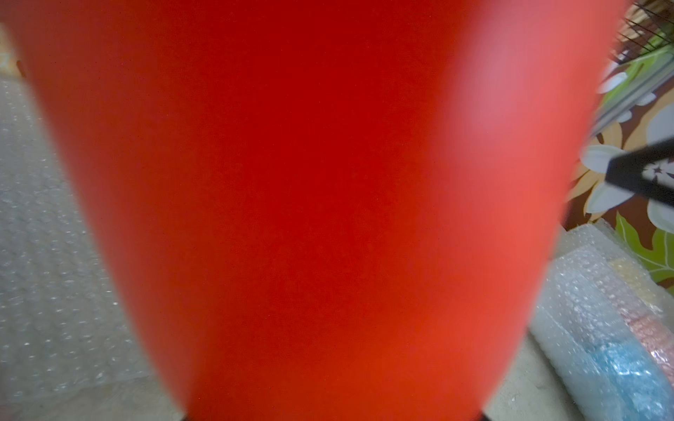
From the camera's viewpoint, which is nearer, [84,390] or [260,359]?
[260,359]

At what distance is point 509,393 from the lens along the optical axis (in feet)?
0.889

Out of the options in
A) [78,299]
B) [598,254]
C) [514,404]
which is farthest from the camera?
[598,254]

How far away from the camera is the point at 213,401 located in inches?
3.14

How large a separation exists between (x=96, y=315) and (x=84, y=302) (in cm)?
1.4

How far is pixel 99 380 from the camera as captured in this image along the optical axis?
0.163m

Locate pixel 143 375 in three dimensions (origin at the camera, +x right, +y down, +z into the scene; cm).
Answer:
(-14.0, 11.5, 17.2)

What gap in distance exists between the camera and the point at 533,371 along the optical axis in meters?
0.302

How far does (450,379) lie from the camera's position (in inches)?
3.72

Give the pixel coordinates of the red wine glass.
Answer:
[328, 182]

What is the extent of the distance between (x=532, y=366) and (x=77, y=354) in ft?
1.535

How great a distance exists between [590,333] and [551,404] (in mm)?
93

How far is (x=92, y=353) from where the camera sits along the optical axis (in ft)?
0.553

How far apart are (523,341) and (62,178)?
1.873 feet

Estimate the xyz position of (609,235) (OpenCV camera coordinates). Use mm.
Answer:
(489, 47, 419)

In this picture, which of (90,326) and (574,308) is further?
(574,308)

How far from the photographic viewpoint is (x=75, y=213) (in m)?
0.217

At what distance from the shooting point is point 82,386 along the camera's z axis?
158 mm
